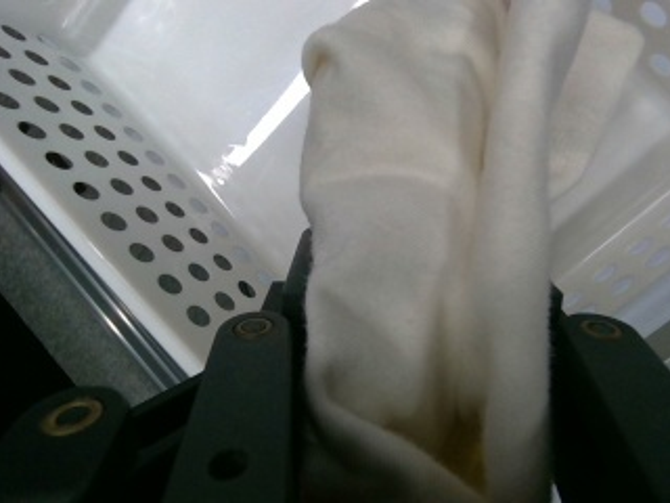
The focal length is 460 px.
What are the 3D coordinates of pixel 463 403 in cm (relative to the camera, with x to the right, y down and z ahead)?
(2.2, 2.6, 7.6)

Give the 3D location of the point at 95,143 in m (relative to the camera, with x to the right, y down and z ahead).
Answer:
(-0.091, -0.041, 0.180)

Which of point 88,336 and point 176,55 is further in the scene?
point 88,336

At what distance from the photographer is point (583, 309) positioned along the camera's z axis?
147mm

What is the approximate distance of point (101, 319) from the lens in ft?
3.534

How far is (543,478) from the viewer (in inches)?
2.55

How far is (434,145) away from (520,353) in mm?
41

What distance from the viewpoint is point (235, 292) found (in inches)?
6.87

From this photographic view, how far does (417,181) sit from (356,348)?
33mm

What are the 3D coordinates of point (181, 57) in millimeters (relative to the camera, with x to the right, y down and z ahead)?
(-67, -85, 204)

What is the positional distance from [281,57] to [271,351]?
155 mm

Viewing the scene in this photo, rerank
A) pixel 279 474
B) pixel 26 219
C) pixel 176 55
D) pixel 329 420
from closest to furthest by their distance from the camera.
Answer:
pixel 279 474
pixel 329 420
pixel 176 55
pixel 26 219

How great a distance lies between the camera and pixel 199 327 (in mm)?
149

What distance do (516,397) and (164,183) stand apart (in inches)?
6.59

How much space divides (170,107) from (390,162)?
157mm

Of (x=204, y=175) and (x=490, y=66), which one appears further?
(x=204, y=175)

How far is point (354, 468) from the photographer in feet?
0.225

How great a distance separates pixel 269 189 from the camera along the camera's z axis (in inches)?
8.01

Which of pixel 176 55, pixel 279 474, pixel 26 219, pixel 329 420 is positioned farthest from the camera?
pixel 26 219

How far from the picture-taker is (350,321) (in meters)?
0.076

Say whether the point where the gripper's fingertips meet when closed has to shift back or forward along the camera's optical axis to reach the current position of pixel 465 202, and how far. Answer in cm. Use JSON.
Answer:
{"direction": "back", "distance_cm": 3.1}

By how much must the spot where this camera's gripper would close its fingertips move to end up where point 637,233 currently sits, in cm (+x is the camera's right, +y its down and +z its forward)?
(9.1, -1.4, 4.3)

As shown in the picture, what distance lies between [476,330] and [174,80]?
18.6 centimetres

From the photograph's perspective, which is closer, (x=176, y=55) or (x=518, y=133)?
(x=518, y=133)

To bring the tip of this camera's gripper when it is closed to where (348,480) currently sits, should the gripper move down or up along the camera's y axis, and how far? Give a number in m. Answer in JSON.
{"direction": "down", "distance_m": 0.028}

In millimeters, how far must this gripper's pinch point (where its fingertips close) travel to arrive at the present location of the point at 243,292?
84

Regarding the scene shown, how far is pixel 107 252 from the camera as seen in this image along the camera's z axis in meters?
0.146
